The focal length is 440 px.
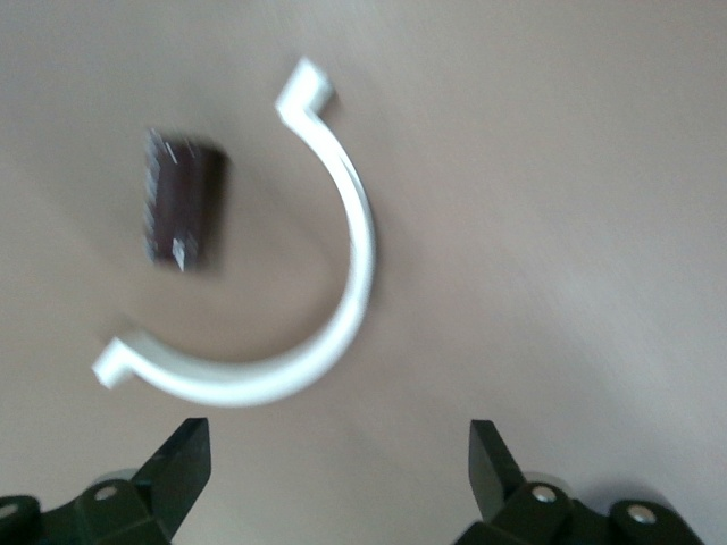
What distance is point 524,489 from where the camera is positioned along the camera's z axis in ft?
0.352

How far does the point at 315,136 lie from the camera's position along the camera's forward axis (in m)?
0.197

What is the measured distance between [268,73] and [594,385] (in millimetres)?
235

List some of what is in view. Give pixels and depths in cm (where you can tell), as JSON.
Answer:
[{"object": "capacitor", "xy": [182, 214], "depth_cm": 21.0}, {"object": "white half ring", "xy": [361, 261]}]

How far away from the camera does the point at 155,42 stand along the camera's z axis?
0.214 meters

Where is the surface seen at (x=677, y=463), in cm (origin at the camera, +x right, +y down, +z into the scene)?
(17.5, 10.5, 24.6)

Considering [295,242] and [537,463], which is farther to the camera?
[537,463]

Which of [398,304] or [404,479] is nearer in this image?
[398,304]

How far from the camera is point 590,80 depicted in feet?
0.658

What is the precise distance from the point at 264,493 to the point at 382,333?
13.4 cm

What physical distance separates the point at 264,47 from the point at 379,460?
234mm

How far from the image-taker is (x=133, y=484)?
0.116 metres

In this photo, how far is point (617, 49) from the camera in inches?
7.73

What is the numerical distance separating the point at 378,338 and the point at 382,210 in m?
0.070

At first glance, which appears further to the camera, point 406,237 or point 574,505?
point 406,237

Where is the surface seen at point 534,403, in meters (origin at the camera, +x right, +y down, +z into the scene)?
(0.093, 0.070, 0.244)

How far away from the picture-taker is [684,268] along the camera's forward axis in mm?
218

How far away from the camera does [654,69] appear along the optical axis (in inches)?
7.76
